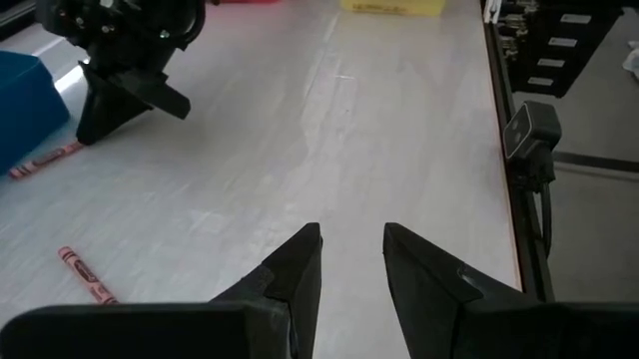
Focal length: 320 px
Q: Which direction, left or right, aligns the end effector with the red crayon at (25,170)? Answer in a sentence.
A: Measured against the claw, the red crayon at (25,170) lies left.
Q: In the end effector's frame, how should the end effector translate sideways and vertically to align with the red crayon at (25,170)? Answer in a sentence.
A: The alignment correction needed for the red crayon at (25,170) in the gripper's own frame is 11.6 inches to the left and 1.4 inches down.
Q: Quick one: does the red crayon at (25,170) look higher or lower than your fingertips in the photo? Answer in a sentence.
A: The red crayon at (25,170) is higher in the photo.
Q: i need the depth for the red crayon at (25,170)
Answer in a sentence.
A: From where the picture was taken, the red crayon at (25,170) is about 12.1 inches away.
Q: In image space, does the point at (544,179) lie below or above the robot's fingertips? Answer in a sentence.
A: In the 2D image, the point at (544,179) is above the robot's fingertips.
